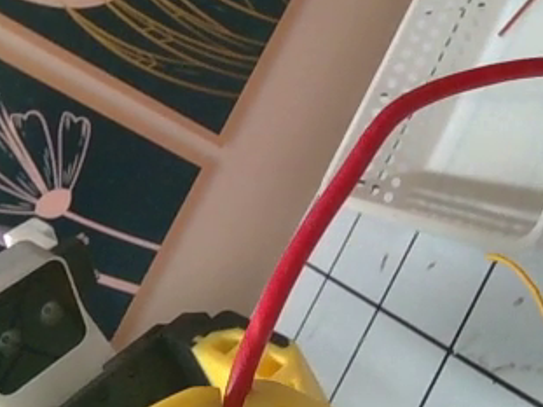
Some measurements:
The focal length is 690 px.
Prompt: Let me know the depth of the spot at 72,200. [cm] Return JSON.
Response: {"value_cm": 76.6}

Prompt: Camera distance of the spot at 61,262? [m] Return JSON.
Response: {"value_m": 0.249}

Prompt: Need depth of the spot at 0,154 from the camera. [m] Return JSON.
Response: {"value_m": 0.730}

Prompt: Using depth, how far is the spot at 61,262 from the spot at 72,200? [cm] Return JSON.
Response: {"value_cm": 53.8}

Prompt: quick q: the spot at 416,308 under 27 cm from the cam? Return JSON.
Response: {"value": false}

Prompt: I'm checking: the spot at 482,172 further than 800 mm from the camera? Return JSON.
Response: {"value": false}

